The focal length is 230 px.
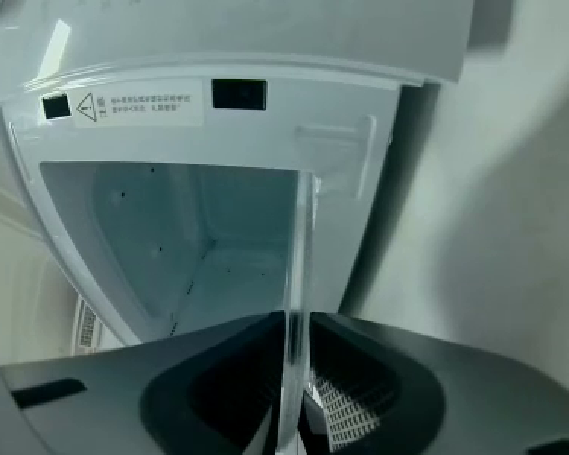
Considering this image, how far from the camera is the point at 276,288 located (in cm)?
39.5

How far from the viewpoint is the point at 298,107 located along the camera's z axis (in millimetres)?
79

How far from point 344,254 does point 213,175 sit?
1.038 ft

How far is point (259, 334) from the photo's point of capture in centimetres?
8.9

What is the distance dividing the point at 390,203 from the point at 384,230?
0.059 ft

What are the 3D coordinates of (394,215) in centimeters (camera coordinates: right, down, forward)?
(6.1, -0.6, 11.9)

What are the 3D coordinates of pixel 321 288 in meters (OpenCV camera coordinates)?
(0.024, 0.039, 0.144)

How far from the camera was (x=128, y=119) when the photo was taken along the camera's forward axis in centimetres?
8.4

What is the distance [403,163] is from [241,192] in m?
0.325

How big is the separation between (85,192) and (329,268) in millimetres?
188

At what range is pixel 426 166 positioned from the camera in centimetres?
8.9

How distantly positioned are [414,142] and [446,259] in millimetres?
57

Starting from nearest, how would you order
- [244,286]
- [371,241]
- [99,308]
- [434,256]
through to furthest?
[434,256]
[371,241]
[99,308]
[244,286]

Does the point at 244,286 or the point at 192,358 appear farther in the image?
the point at 244,286

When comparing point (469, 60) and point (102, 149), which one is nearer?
point (469, 60)

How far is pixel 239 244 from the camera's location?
46.3 cm

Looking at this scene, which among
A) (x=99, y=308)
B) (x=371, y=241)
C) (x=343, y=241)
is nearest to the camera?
(x=343, y=241)

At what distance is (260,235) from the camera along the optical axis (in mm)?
455

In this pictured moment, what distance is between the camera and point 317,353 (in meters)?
0.101

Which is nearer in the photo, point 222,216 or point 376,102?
point 376,102

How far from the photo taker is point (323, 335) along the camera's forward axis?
9.5 centimetres

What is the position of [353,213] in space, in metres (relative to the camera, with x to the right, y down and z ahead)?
(0.034, -0.006, 0.108)

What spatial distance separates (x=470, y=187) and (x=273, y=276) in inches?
14.85
